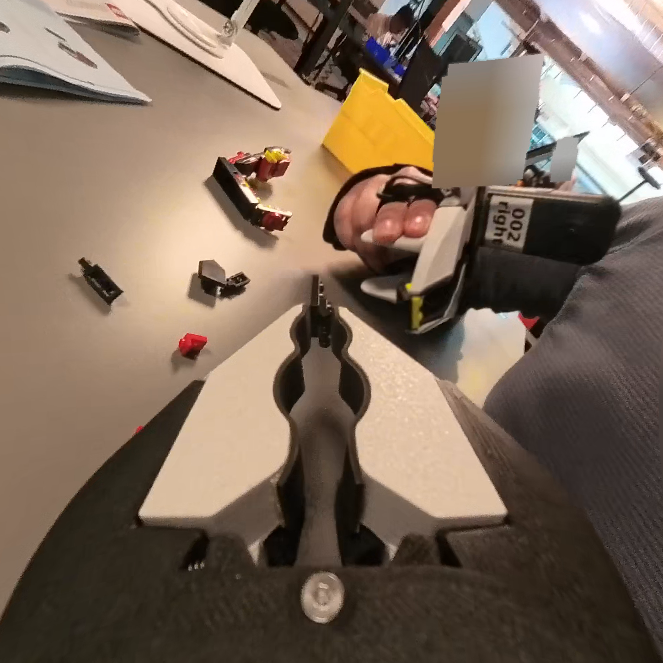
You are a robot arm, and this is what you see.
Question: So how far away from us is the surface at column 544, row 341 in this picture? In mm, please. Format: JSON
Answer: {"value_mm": 327}

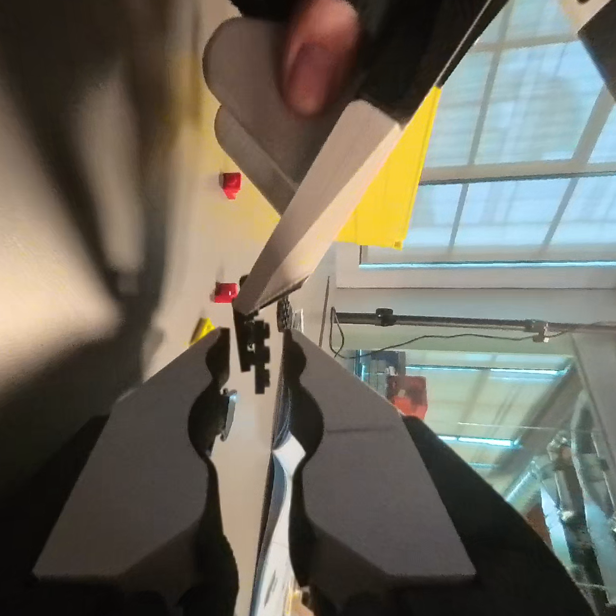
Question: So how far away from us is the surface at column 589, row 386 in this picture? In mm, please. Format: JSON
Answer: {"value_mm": 3305}

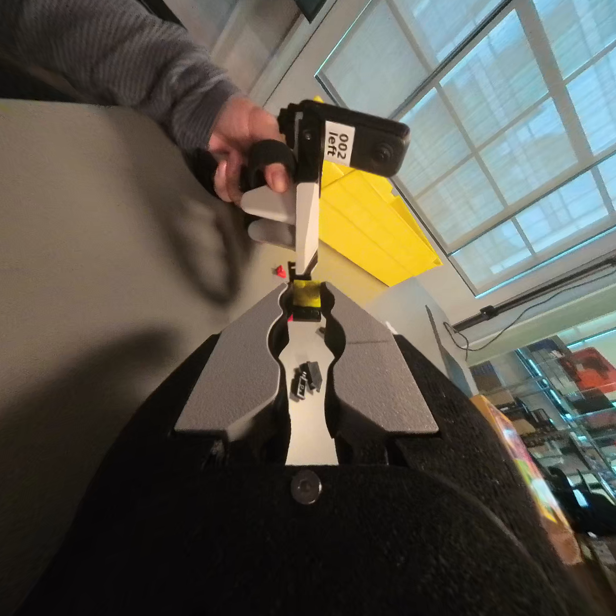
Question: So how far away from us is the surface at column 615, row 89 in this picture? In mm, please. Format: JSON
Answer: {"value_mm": 2064}

